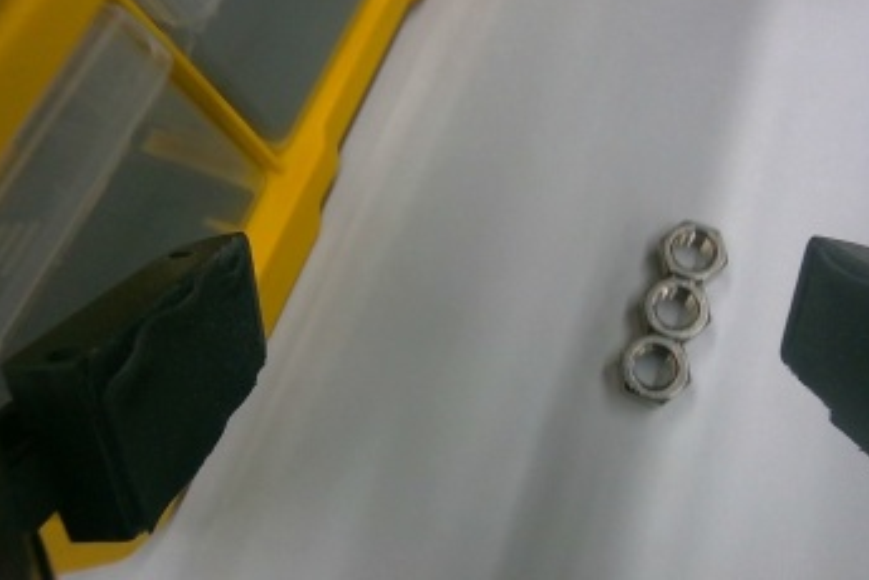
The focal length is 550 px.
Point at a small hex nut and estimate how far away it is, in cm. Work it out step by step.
Pixel: (691, 235)
Edges: (661, 243), (727, 259)
Size in the image = sqrt((727 - 661)^2 + (259 - 243)^2) = 68 px
Real size ≈ 2.2 cm
Depth = focal length * real size / size in the image = 550 * 2.2 / 68 = 17.8 cm
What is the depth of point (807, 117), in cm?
20.6
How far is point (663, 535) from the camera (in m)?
0.166
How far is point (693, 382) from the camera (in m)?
0.180
